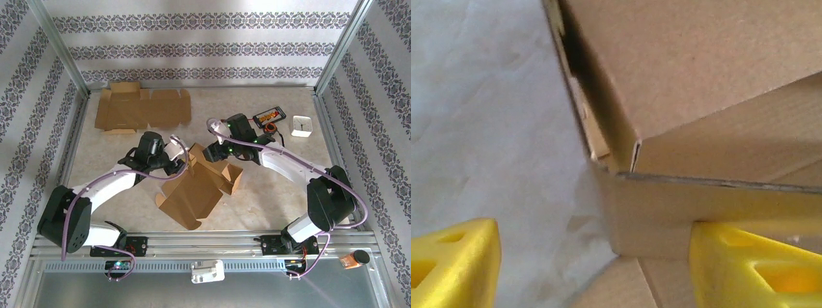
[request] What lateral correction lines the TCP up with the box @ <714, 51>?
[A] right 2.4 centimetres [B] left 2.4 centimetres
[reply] [A] right 2.4 centimetres
